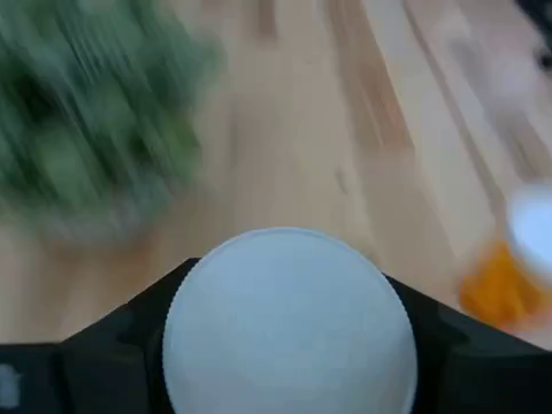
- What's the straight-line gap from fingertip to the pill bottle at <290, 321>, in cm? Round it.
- about 4 cm
